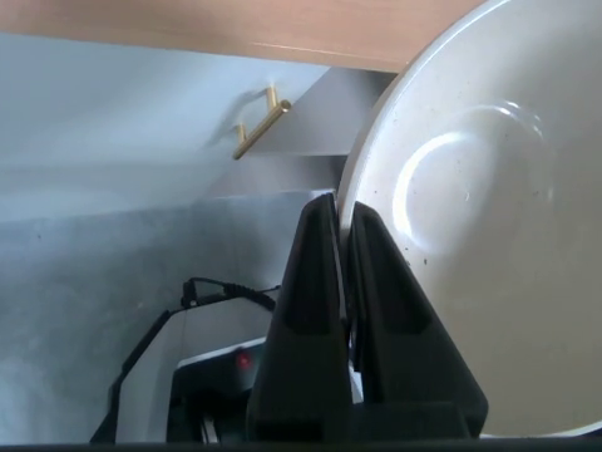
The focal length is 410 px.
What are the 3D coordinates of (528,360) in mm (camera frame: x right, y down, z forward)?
(86, 51, 150)

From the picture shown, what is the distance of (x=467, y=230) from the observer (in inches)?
6.36

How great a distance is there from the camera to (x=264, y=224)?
1.04 meters

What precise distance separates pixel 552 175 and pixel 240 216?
0.88 m

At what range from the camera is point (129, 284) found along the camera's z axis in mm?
874

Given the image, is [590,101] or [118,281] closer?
[590,101]

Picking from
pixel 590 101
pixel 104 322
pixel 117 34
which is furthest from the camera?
pixel 104 322

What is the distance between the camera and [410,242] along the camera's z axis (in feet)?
0.51

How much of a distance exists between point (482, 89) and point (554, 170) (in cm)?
4.7

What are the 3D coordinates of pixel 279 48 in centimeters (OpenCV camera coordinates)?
(-1.4, -11.6, 26.8)

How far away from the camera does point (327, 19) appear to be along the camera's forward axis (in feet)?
0.93

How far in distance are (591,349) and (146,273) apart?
34.01 inches

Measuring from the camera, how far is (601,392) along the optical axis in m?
0.14

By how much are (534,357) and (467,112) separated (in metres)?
0.10

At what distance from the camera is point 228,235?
3.276 feet

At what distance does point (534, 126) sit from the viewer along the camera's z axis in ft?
0.51

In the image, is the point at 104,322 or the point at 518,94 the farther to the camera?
the point at 104,322

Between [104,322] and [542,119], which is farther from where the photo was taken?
[104,322]

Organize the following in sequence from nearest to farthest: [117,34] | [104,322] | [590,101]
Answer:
[590,101] < [117,34] < [104,322]

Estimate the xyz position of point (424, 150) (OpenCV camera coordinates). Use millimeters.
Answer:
(45, -28, 148)

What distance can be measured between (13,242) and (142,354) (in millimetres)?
325

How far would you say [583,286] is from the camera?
0.16 metres

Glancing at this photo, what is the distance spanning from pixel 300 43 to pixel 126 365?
0.81m
